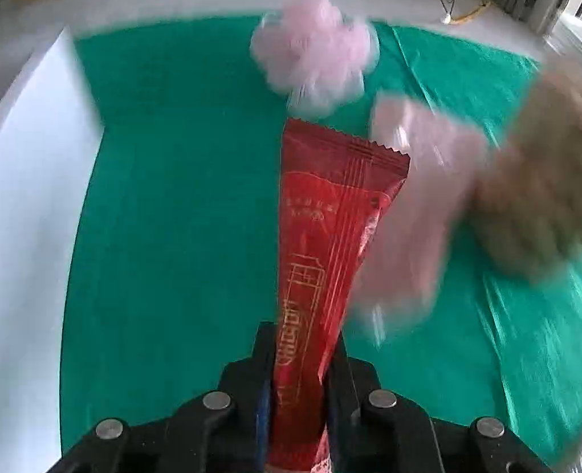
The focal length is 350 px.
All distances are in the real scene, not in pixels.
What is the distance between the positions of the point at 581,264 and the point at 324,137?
10.13 inches

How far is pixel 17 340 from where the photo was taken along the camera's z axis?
0.400 feet

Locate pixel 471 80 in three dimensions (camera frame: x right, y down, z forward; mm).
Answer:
(188, -165, 308)

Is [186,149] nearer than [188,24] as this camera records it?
Yes

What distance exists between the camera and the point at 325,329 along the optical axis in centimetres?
8.6

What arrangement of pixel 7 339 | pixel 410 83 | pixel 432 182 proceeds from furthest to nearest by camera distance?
pixel 410 83 > pixel 432 182 > pixel 7 339

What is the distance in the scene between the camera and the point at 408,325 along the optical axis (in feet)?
0.608

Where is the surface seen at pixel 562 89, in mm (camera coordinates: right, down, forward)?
(127, -70, 118)

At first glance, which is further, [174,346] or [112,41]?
[112,41]

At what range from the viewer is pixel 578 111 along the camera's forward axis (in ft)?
0.378

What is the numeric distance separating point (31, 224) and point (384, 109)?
0.259 meters

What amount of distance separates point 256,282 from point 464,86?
0.283 meters

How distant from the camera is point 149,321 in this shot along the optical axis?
178 mm

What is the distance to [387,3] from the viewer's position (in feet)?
4.859

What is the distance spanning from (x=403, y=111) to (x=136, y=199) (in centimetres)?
21.2

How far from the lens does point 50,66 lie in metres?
0.149

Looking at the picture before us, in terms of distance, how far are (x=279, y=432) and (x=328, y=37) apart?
0.781 feet

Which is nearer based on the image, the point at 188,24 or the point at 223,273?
the point at 223,273

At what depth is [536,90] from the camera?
13.8 cm

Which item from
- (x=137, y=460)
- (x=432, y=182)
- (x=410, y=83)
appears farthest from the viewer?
(x=410, y=83)

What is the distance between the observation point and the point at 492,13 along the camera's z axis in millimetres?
1630

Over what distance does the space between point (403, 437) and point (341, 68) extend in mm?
233

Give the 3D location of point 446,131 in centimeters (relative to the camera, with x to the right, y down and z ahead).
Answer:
(12.5, -8.5, 25.5)
